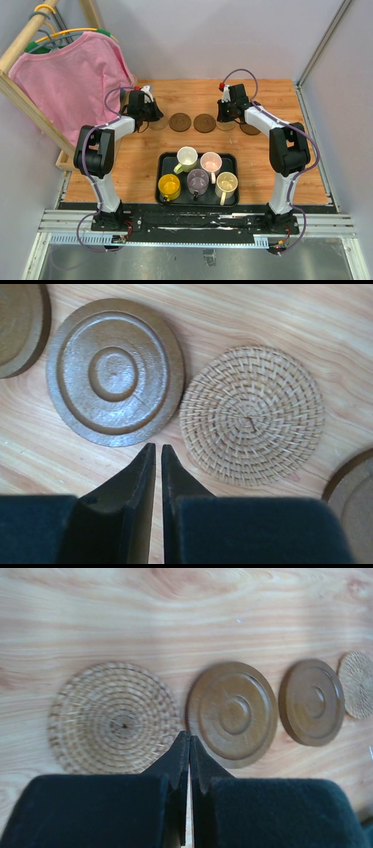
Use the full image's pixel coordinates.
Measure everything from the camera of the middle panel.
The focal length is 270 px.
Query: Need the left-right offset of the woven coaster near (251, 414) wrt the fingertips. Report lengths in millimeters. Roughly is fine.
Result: 63 mm right
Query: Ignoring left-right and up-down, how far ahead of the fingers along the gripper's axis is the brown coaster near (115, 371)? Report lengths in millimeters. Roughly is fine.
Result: 75 mm
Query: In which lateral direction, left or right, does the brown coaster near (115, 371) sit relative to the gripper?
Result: Left
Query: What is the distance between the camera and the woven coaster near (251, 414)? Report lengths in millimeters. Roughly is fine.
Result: 189 mm
